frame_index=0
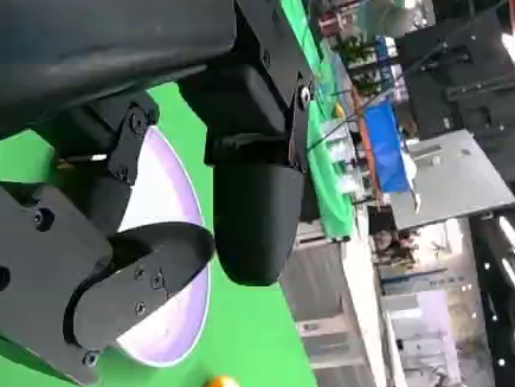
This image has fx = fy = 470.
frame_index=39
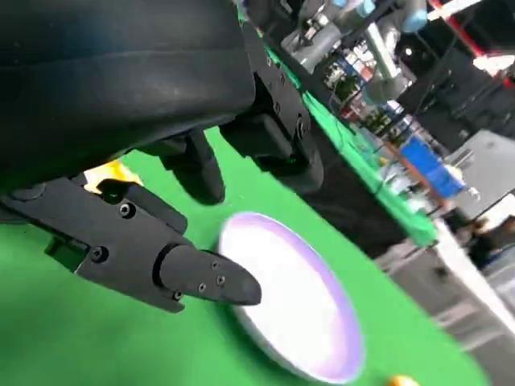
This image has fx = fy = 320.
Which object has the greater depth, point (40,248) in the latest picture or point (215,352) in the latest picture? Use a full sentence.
Of point (40,248) in the latest picture and point (215,352) in the latest picture, the one with the larger depth is point (215,352) in the latest picture.

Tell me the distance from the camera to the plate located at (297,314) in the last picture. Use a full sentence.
The plate located at (297,314) in the last picture sits 33 cm from the camera.

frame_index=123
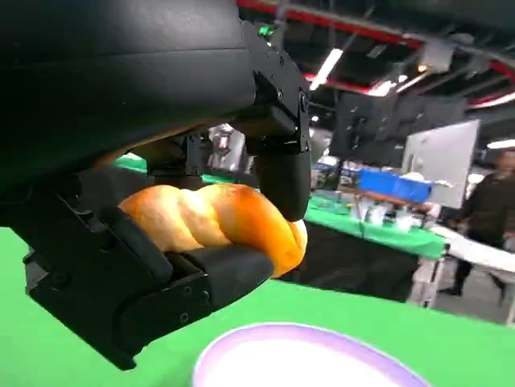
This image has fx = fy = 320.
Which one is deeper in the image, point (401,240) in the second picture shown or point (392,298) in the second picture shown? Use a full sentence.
Between point (401,240) in the second picture shown and point (392,298) in the second picture shown, the one that lies farther from the camera is point (401,240) in the second picture shown.

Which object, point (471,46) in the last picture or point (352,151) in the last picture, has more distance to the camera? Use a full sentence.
Comparing how far point (471,46) in the last picture and point (352,151) in the last picture are from the camera, the farther is point (471,46) in the last picture.

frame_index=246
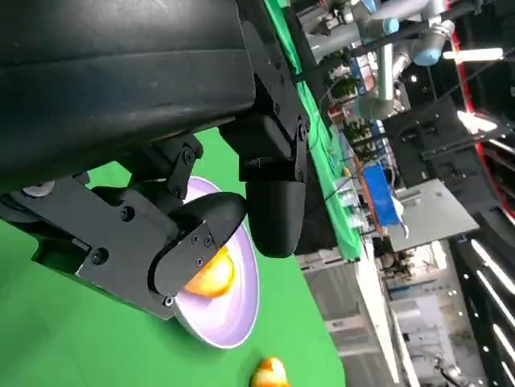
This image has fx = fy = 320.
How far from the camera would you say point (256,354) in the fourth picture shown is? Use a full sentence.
In camera coordinates, point (256,354) in the fourth picture shown has a depth of 44 cm.

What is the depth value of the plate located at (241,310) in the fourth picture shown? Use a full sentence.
The z-distance from the camera to the plate located at (241,310) in the fourth picture shown is 40 cm.

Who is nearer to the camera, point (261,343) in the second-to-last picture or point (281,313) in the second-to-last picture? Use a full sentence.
Looking at point (261,343) in the second-to-last picture and point (281,313) in the second-to-last picture, what sits nearer the lens is point (261,343) in the second-to-last picture.

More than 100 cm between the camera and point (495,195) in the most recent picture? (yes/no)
yes

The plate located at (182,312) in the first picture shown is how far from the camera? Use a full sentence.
The distance between the lens and the plate located at (182,312) in the first picture shown is 40 cm.

